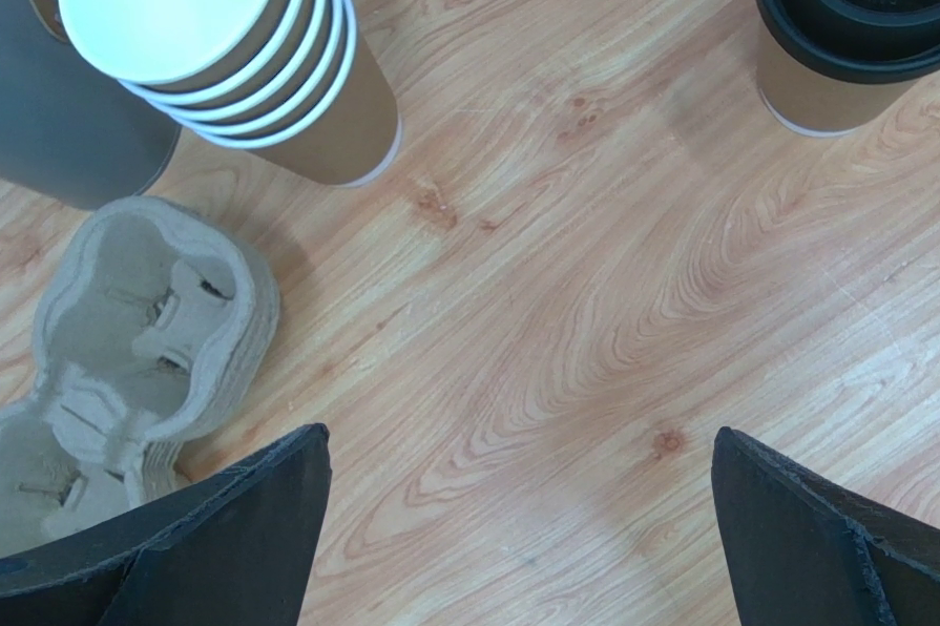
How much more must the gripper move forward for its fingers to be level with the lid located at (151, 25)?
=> 14.2cm
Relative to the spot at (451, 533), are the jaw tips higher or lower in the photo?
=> higher
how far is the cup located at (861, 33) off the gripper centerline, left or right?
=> right: 11.3cm
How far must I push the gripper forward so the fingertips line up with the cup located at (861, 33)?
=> 15.0cm
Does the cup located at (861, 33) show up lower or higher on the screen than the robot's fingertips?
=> higher
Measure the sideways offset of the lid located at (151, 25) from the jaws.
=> left: 12.1cm
